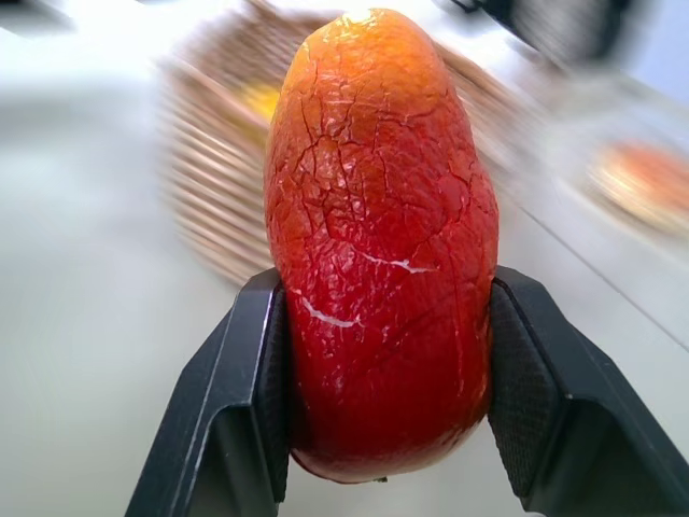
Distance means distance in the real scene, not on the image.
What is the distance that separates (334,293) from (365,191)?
0.018 meters

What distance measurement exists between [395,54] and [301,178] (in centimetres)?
3.3

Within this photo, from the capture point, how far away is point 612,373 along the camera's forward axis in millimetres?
61

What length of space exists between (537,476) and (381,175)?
0.053 metres

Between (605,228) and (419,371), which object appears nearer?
(419,371)

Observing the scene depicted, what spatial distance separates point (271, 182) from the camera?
0.085 meters

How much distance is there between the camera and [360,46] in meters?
0.088

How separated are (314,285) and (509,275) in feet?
0.122

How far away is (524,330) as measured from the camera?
0.066 metres

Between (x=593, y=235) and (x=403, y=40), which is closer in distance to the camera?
(x=403, y=40)

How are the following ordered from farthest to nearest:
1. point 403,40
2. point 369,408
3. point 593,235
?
point 593,235 > point 403,40 > point 369,408

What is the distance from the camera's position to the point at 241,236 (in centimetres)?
20.4

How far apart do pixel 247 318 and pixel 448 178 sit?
43 mm

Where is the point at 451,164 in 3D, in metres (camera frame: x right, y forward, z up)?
(0.021, 0.079, 0.017)

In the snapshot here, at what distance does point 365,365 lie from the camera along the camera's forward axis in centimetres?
6.6

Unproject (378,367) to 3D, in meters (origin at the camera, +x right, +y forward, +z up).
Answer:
(0.006, 0.066, -0.017)

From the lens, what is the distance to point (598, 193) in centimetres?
37.5

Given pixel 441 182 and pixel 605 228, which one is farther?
pixel 605 228

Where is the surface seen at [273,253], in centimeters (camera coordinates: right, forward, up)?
(-1.3, 8.3, 0.1)

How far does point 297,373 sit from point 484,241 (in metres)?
0.040

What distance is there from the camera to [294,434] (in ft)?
0.236

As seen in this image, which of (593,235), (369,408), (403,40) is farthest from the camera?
(593,235)

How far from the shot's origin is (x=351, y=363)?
6.6 centimetres
